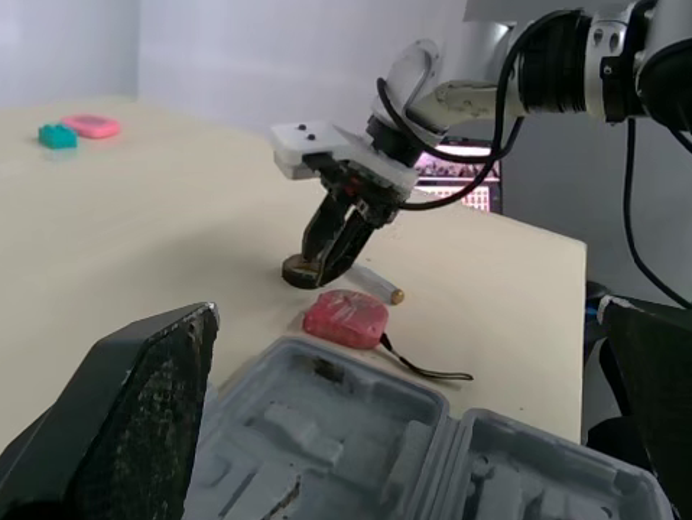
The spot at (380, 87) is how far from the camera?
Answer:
0.401 m.
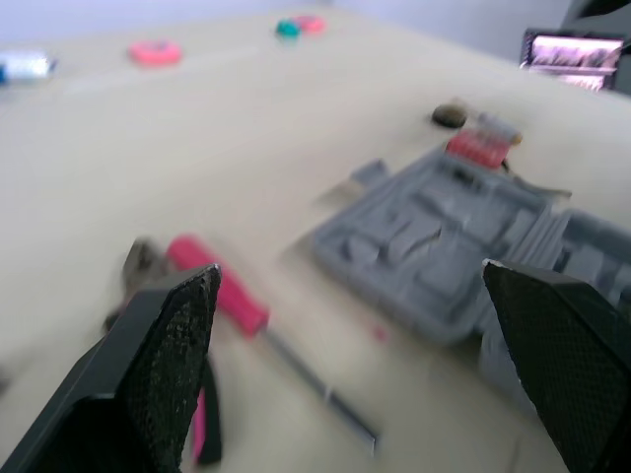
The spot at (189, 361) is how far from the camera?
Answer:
0.079 m.
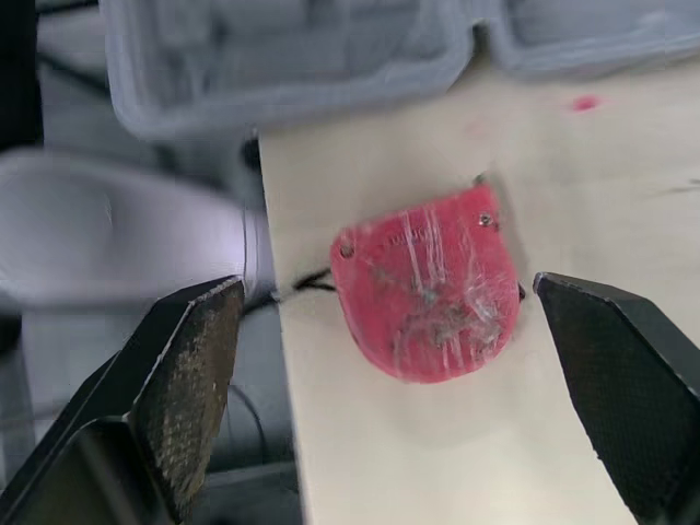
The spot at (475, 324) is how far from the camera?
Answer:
0.133 m.
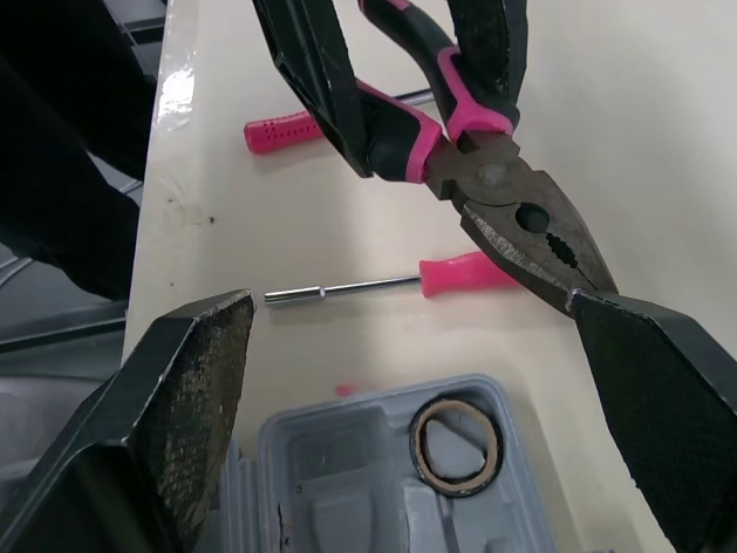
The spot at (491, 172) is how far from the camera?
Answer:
0.126 m.
